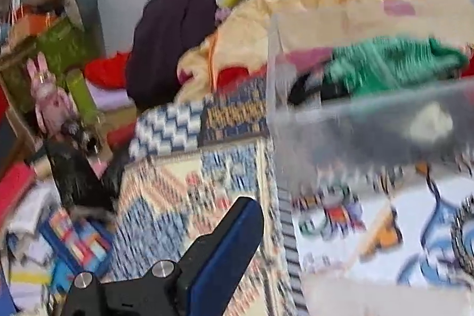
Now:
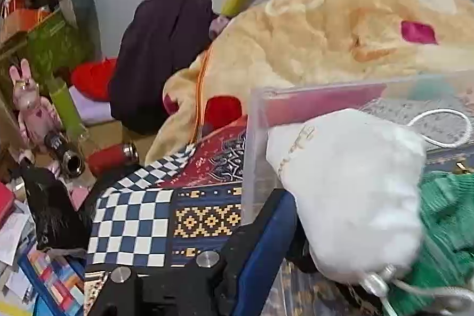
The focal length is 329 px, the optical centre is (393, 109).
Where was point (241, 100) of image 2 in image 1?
[248, 68]
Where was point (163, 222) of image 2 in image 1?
[198, 120]
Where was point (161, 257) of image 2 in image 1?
[195, 140]
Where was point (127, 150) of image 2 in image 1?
hidden
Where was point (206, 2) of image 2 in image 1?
out of view
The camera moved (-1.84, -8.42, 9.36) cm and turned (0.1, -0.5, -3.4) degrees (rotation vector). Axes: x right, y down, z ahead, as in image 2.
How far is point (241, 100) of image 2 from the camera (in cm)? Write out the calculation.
Same point in image 1: (248, 68)
Lens distortion: too large to triangulate
Depth by eye: about 52.3 cm
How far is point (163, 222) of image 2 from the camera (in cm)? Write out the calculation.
Same point in image 1: (198, 120)
Lens distortion: too large to triangulate
Depth by eye: about 19.0 cm
